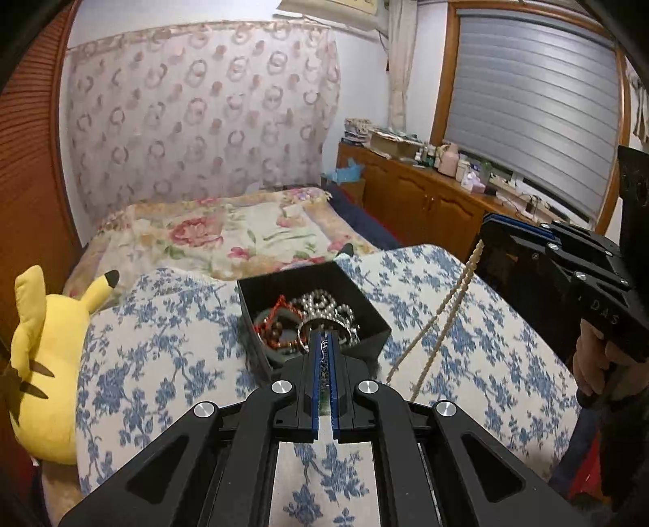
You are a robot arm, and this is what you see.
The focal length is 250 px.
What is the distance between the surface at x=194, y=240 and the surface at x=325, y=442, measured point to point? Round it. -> Looks like 3 feet.
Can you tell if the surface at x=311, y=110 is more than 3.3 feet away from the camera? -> yes
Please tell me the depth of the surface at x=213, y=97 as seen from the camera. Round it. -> Around 5 feet.
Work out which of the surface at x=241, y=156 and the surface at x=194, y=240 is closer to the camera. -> Going with the surface at x=194, y=240.
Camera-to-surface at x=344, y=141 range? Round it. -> Looks like 7 feet.
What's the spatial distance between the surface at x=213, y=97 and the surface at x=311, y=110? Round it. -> ~3 feet
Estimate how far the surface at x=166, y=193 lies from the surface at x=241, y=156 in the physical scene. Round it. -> Straight line: 2 feet.
